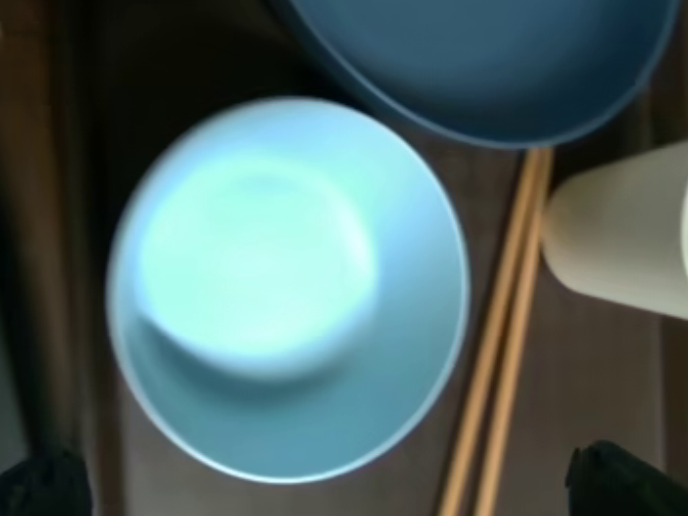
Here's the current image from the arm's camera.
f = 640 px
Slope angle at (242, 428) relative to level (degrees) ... 66
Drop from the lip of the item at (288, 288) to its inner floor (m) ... 0.04
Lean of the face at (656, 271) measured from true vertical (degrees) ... 10
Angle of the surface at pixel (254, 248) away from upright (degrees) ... 85
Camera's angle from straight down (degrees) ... 26
